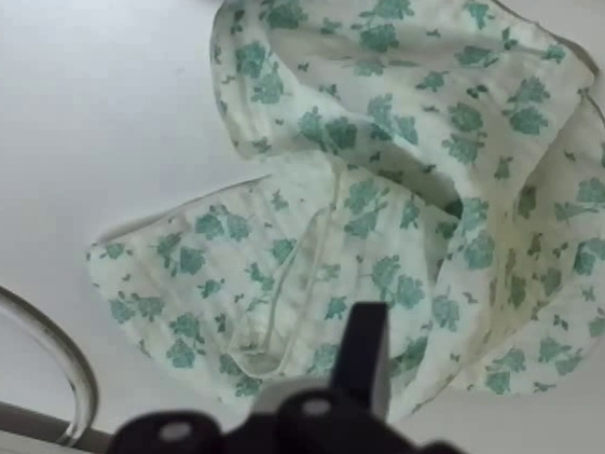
Any idea how far the surface at (49,148) is from the surface at (383,73)? Answer in a sentence. The surface at (49,148) and the surface at (383,73) sit about 6.4in from each other.
Between the surface at (461,430) and the surface at (137,128), which is further from where the shot was taken? Answer in a sentence. Of the surface at (137,128) and the surface at (461,430), the more remote from the camera is the surface at (461,430).
Could you estimate how far the surface at (316,131) is from the camera? Tell me briefly. From the lens, the surface at (316,131) is about 13.5in away.
Which has the larger depth value, the surface at (173,106) or the surface at (383,73)? Answer in a sentence. For the surface at (173,106) versus the surface at (383,73), the deeper object is the surface at (173,106).
From the camera's point of view, is the surface at (444,32) or the surface at (49,148) farther away? Answer in a sentence. Between the surface at (49,148) and the surface at (444,32), the one lying at greater depth is the surface at (49,148).
